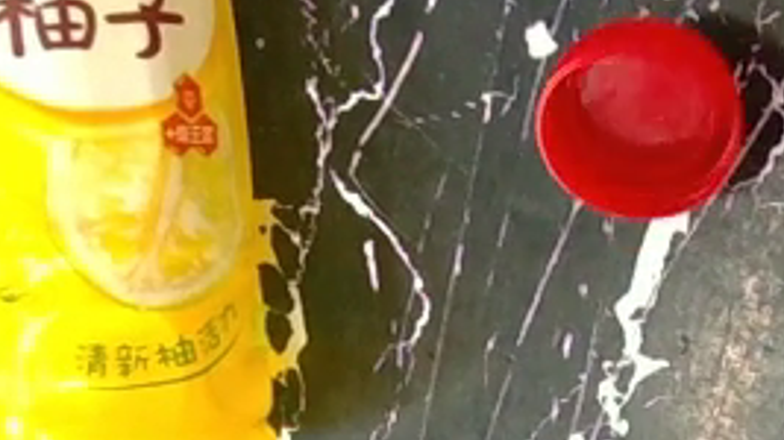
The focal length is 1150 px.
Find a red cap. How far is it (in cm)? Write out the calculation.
Position in the image: (638, 110)
Edge pixels: (535, 118), (741, 118)
Size in the image = 741 - 535 = 206 px
Real size: about 3.4 cm
Depth = focal length * real size / size in the image = 1150 * 3.4 / 206 = 19.0 cm
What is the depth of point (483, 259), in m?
0.231
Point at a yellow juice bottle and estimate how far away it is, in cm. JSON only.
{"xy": [95, 233], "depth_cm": 21.9}
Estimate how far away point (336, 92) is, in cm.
24.3
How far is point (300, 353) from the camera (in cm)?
27.2
